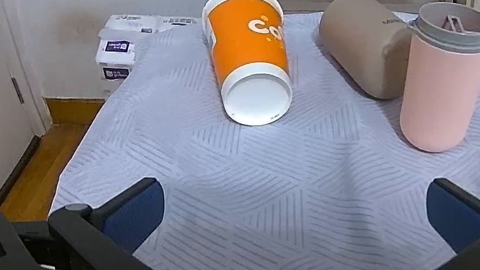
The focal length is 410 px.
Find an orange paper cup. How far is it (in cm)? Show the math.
Position in the image: (249, 54)
Edge pixels: (210, 60), (286, 51)
Apparent size = sqrt((286 - 210)^2 + (60 - 51)^2) = 77 px
Actual size ≈ 6.9 cm
Distance = focal length * actual size / apparent size = 410 * 6.9 / 77 = 36.7 cm
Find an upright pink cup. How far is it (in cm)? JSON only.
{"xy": [443, 82], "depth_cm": 28.6}
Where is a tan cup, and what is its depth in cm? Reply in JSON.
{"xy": [361, 52], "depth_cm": 36.9}
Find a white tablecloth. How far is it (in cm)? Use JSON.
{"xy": [314, 165], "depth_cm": 31.9}
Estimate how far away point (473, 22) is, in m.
0.298
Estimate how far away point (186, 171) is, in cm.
31.2
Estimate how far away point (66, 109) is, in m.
1.448
